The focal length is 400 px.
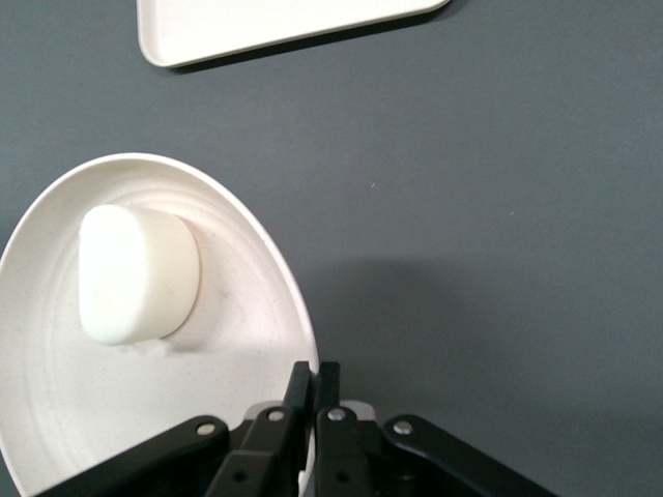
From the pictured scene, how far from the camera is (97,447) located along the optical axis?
212mm

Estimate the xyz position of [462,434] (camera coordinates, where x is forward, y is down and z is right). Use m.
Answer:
(0.308, 0.143, 0.099)

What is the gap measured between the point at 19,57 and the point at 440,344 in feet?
1.764

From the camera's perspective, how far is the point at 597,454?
28.1 cm

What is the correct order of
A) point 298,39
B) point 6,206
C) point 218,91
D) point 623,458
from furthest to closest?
1. point 6,206
2. point 218,91
3. point 298,39
4. point 623,458

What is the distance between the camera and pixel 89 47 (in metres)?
0.414

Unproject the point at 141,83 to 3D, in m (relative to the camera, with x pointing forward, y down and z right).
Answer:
(0.394, -0.166, -0.191)

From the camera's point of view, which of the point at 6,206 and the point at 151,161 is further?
the point at 6,206

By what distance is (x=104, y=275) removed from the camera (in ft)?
0.544

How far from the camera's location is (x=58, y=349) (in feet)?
0.737

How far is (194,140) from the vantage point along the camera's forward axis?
376 millimetres

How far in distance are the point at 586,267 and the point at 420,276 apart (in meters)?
0.117

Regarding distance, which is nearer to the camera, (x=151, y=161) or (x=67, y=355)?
(x=151, y=161)

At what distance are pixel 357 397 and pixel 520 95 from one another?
0.873 ft

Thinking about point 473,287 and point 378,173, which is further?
point 378,173

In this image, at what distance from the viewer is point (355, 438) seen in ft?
0.358

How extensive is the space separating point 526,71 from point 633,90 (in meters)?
0.070

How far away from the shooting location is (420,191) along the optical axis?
1.034ft

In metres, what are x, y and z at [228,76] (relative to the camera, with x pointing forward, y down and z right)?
(0.365, -0.159, -0.097)

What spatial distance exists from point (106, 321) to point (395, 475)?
0.129 m

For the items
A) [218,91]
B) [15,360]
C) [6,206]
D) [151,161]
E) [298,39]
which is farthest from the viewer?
[6,206]

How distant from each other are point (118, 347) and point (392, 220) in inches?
8.24

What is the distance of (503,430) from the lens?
29.9 cm
